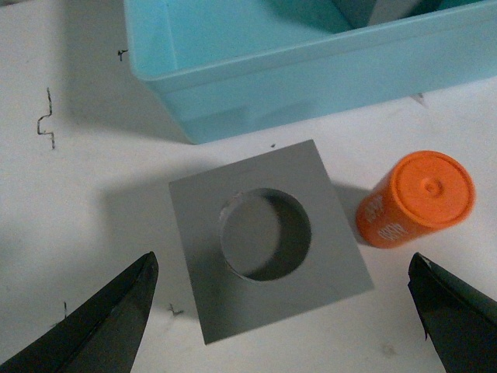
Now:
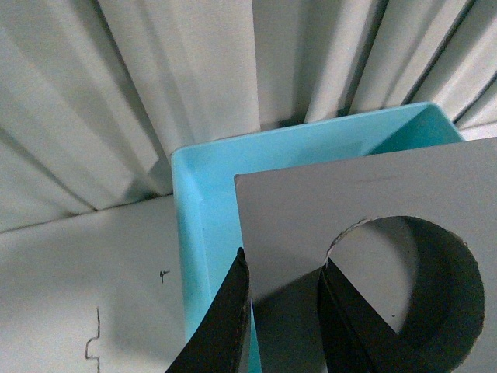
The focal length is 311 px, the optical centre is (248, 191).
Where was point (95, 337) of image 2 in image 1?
[47, 115]
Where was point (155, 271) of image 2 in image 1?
[113, 50]
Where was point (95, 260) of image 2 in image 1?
[40, 44]
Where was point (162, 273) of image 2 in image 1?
[120, 52]
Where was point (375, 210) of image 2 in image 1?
moved
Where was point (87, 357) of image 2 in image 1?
[39, 133]
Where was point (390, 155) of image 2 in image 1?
moved
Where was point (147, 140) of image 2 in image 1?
out of view
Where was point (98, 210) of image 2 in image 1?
out of view
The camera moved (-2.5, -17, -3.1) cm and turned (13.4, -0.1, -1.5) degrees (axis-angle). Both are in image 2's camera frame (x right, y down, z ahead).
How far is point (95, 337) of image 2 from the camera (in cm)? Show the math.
Same point in image 1: (47, 115)
Lens distortion: small
Corrected for the turn = (47, 115) rotated by (-13.4, 0.1, 1.5) degrees = (55, 184)
Shift in y = 184 − 337 = -153 px
Pixels from centre = 184 − 191 = -7 px
Depth = (focal length × move down − pixels from centre × move ahead) ÷ shift = (311 × (-17) − (-7) × (-3.1)) ÷ (-153) = (-5287 − 21.7) ÷ (-153) = -5308.7 ÷ (-153) = 34.7 cm
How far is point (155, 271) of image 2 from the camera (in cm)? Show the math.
Same point in image 1: (113, 50)
Lens distortion: small
Corrected for the turn = (113, 50) rotated by (-13.4, 0.1, 1.5) degrees = (126, 128)
Shift in y = 128 − 271 = -143 px
Pixels from centre = 128 − 191 = -63 px
Depth = (focal length × move down − pixels from centre × move ahead) ÷ shift = (311 × (-17) − (-63) × (-3.1)) ÷ (-143) = (-5287 − 195.3) ÷ (-143) = -5482.3 ÷ (-143) = 38.3 cm
